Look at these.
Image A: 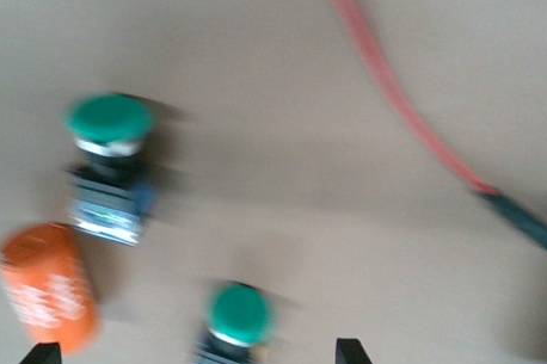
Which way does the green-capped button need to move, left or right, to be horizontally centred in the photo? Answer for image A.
right

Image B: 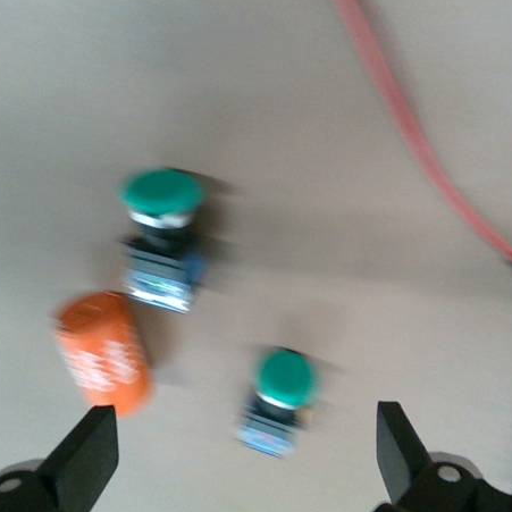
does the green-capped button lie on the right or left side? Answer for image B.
left

